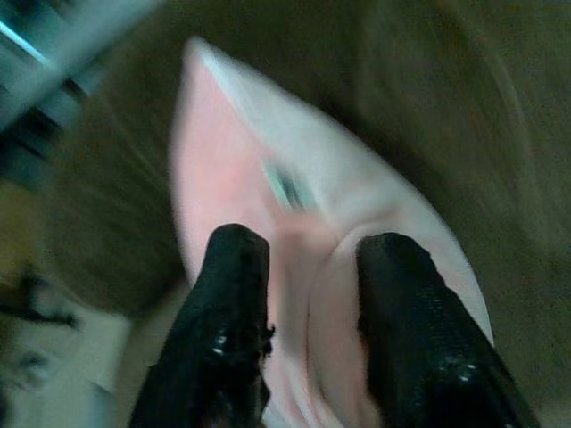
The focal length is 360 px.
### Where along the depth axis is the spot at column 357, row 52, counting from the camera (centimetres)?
roughly 29.8 cm

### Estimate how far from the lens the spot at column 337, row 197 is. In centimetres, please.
roughly 12.4 cm

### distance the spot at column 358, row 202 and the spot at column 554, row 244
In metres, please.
roughly 0.133 m

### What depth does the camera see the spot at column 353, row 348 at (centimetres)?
roughly 8.4 cm

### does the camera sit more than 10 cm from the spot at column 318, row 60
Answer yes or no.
yes

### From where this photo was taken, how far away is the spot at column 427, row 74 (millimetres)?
roughly 244 mm

